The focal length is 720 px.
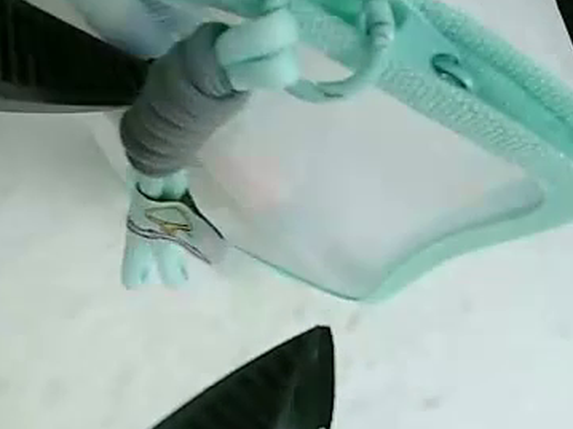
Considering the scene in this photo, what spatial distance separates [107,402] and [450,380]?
18.0cm

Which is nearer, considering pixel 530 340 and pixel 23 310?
pixel 23 310

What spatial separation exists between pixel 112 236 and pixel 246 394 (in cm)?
21.4

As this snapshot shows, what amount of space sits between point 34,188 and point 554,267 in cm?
30.3

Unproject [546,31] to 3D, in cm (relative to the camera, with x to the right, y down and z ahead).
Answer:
(17.6, -12.5, 47.7)

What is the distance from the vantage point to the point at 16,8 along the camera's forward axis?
148 mm

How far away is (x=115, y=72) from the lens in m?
0.17

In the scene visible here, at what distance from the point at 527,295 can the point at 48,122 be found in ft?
0.92

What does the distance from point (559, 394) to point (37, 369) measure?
0.29m

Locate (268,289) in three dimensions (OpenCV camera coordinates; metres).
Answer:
(-0.008, 0.035, 0.342)

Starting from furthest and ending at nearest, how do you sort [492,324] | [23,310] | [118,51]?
[492,324], [23,310], [118,51]

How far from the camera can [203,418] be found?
10.6 centimetres

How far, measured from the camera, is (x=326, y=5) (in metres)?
0.12

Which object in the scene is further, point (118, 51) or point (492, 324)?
point (492, 324)

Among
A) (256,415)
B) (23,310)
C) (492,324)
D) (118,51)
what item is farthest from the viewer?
(492,324)

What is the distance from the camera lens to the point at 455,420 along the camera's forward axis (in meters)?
0.38

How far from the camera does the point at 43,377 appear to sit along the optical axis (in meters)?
0.29

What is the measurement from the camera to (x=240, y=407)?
107 millimetres

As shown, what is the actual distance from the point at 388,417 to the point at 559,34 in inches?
11.51

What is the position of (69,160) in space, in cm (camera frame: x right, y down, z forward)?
(-8.8, -2.2, 31.0)

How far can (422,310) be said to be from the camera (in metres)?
0.38

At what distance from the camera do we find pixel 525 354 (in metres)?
0.41

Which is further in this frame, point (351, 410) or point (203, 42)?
point (351, 410)
